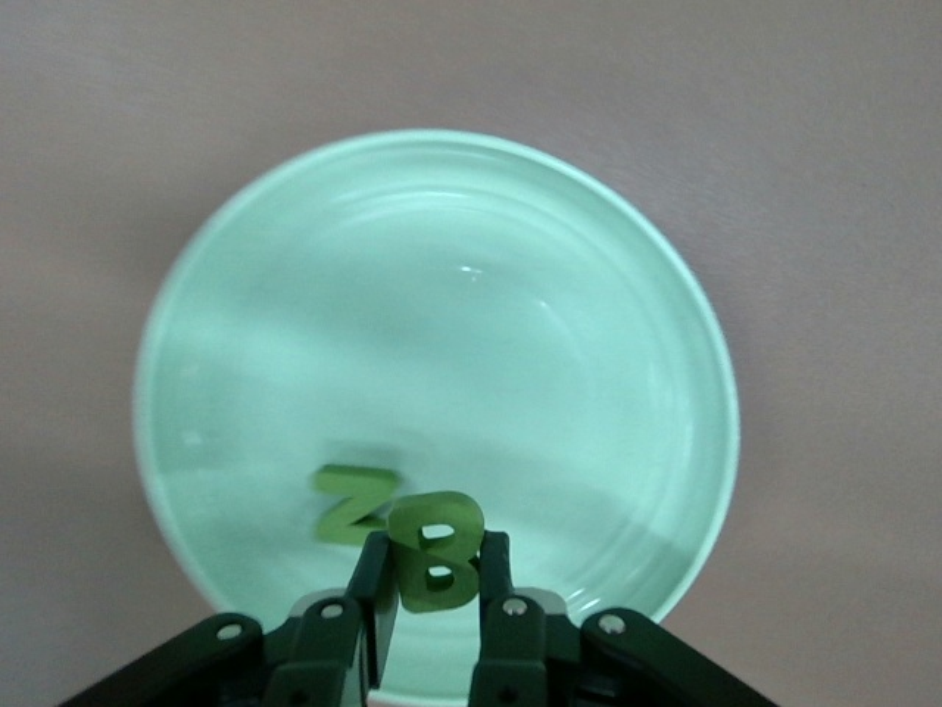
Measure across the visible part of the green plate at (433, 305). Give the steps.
Real size ≈ 19.5 cm
Edges: (138, 384), (731, 370)
Size in the image = √((731 − 138)² + (384 − 370)²) = 593 px
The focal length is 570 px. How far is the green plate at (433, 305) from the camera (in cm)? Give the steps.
Distance = focal length × real size ÷ size in the image = 570 × 19.5 ÷ 593 = 18.7 cm
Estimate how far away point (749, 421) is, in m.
0.20
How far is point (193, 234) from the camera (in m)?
0.20
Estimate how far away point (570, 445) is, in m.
0.21
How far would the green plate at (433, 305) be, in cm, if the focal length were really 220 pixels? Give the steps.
Distance = focal length × real size ÷ size in the image = 220 × 19.5 ÷ 593 = 7.2 cm
